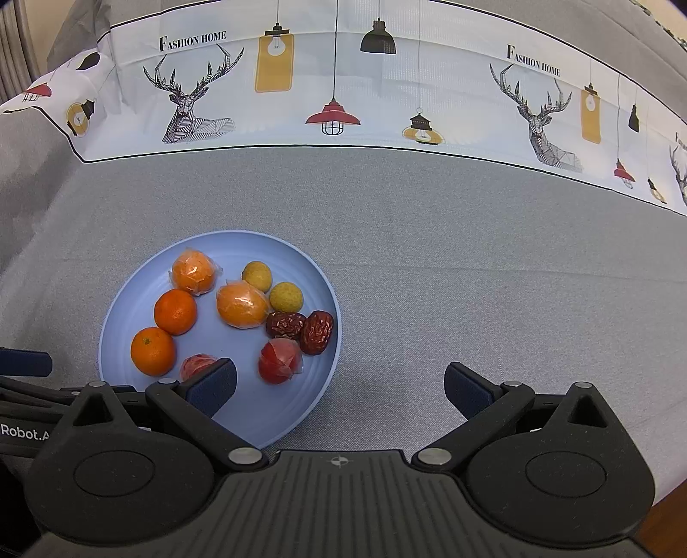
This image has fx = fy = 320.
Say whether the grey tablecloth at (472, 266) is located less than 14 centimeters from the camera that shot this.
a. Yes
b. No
b. No
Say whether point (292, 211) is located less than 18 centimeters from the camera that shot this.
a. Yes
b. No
b. No
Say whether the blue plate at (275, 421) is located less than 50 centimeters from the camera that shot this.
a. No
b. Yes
b. Yes
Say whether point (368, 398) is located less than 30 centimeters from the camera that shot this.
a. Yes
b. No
a. Yes
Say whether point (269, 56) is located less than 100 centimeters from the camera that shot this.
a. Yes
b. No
a. Yes
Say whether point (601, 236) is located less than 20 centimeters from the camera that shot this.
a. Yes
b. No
b. No
